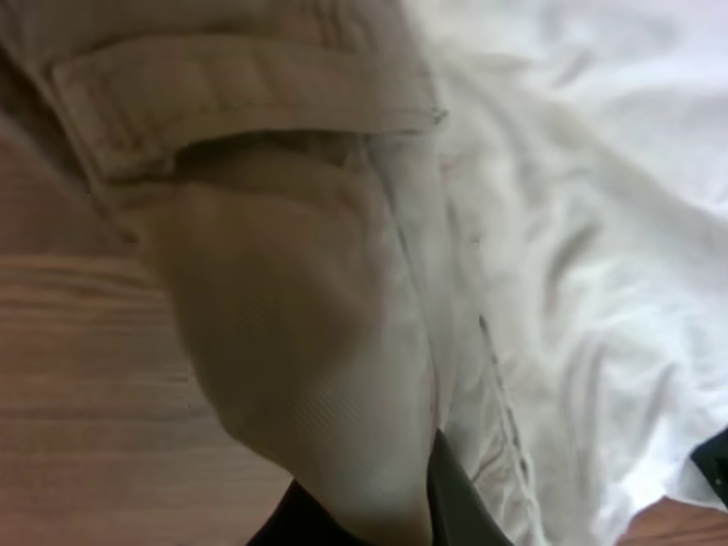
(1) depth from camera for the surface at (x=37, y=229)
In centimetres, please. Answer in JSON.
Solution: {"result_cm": 17.9}
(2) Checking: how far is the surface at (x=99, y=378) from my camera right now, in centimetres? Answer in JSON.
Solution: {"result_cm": 20.8}
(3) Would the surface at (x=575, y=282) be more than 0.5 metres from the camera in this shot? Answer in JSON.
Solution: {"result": false}
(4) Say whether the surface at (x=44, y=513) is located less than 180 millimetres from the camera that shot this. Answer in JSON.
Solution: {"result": false}
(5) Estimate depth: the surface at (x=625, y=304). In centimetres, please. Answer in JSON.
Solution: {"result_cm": 22.2}
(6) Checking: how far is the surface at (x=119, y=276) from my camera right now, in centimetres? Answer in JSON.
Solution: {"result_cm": 18.8}
